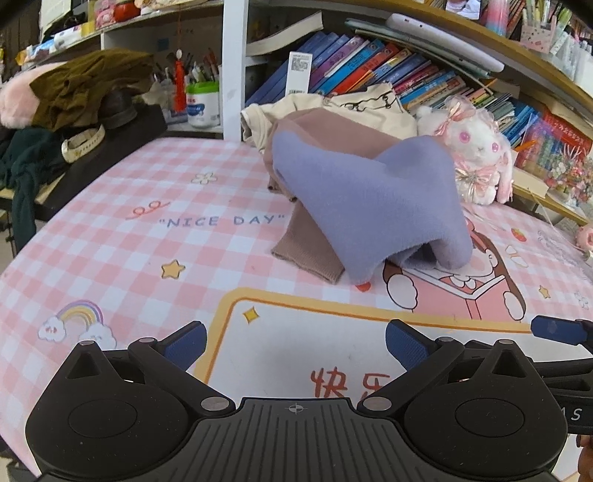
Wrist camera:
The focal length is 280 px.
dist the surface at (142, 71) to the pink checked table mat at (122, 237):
0.435 m
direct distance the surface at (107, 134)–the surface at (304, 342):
0.527 m
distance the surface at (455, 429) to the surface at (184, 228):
0.316 m
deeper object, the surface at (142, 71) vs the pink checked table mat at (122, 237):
the surface at (142, 71)
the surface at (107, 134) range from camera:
0.411 m
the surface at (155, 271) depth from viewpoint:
0.254 m
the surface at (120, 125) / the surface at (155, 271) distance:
0.390 m
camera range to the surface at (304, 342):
0.217 m
